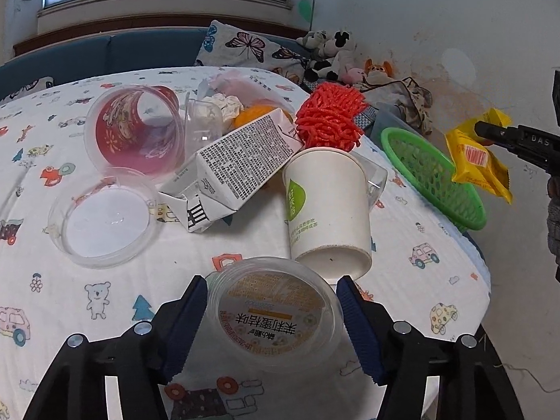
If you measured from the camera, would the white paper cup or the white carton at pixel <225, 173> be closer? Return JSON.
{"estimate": "white carton"}

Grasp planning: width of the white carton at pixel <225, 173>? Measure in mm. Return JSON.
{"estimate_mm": 39}

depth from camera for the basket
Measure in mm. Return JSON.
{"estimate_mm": 496}

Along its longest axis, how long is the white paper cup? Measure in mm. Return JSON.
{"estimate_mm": 101}

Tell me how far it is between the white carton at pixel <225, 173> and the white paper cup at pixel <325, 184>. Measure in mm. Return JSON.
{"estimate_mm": 69}

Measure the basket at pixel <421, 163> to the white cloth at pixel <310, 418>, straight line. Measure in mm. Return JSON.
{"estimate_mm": 568}

